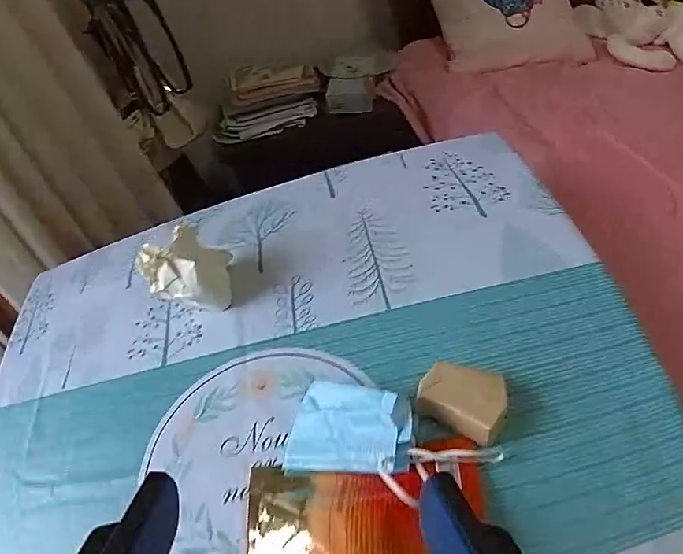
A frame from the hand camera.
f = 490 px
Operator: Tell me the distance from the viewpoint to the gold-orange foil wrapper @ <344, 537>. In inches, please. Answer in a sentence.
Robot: The depth is 9.5 inches.
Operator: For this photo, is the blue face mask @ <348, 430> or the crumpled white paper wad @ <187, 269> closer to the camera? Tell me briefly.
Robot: The blue face mask, by the look of it.
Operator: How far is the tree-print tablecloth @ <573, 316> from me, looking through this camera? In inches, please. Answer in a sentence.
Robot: I'd estimate 13.7 inches.
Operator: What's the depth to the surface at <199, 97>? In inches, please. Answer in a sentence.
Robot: It's about 49.3 inches away.
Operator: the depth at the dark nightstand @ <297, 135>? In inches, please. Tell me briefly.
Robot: Looks like 42.8 inches.
